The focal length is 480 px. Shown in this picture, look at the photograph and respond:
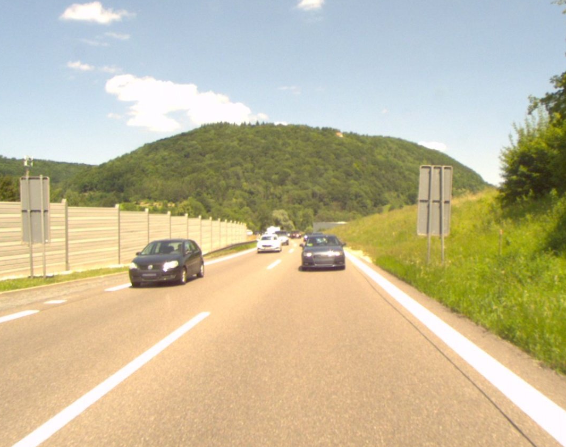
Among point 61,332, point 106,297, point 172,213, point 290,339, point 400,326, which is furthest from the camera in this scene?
point 172,213

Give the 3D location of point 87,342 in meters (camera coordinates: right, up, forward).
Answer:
(-3.14, -1.94, 8.01)

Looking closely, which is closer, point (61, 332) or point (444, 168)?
point (61, 332)

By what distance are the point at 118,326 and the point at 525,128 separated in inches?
997

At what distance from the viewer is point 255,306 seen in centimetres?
1086

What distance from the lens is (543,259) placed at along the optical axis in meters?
12.0

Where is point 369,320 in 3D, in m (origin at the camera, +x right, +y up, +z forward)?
(1.60, -1.78, 8.71)

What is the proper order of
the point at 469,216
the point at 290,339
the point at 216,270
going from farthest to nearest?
the point at 469,216
the point at 216,270
the point at 290,339

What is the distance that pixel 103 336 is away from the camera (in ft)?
27.1

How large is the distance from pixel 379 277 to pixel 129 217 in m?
15.1

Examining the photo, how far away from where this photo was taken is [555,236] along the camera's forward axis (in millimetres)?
13623

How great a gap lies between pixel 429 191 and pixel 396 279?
3086mm

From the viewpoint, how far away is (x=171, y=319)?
31.7 feet

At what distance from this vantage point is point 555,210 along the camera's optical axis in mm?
17182

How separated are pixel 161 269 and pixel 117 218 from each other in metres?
10.9

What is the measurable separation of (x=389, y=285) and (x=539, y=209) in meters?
11.3

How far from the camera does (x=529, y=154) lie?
24.6m

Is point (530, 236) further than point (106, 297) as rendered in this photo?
Yes

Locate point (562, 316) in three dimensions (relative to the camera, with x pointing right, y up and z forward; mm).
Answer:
(4692, -1560, 7781)

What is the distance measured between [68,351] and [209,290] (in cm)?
709

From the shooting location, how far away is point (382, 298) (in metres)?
11.3

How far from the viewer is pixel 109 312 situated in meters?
11.1

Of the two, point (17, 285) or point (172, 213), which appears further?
point (172, 213)
